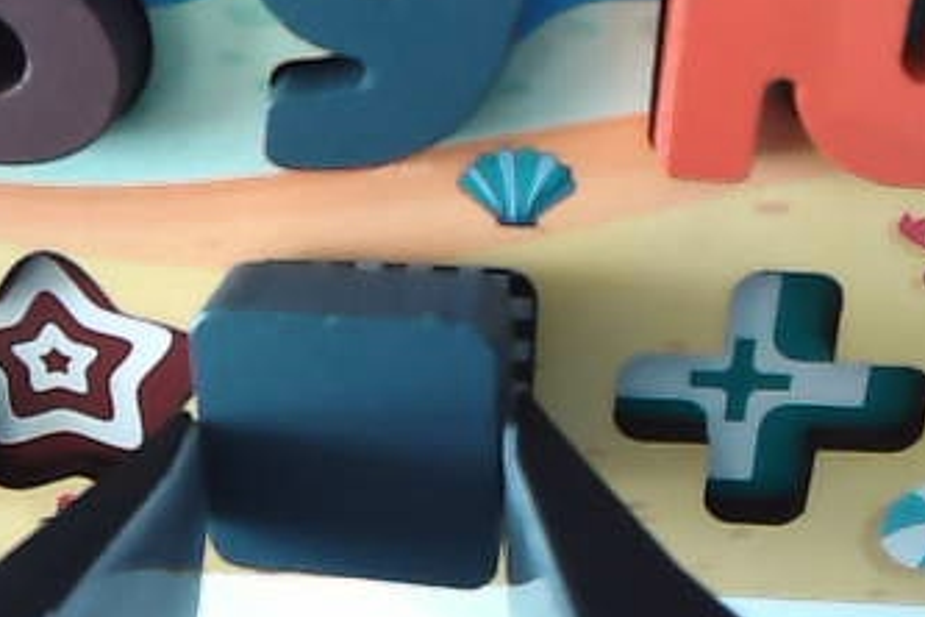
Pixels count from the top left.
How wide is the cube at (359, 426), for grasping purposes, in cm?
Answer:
About 3.0 centimetres
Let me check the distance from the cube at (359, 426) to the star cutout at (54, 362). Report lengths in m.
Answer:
About 0.052 metres
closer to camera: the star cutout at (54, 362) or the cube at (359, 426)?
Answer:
The cube
